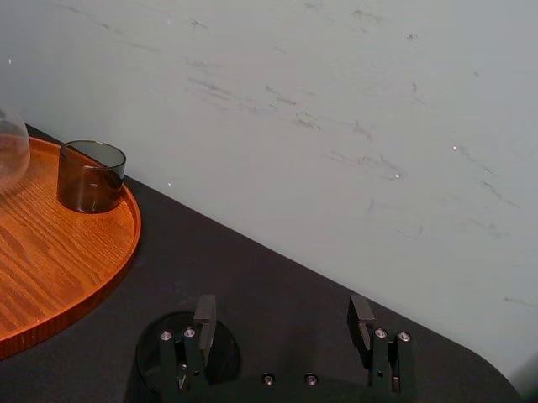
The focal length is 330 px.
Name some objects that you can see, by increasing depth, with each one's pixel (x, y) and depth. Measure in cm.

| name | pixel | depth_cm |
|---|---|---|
| round wooden tray | [58, 263] | 29.1 |
| smoky glass cup | [91, 172] | 34.0 |

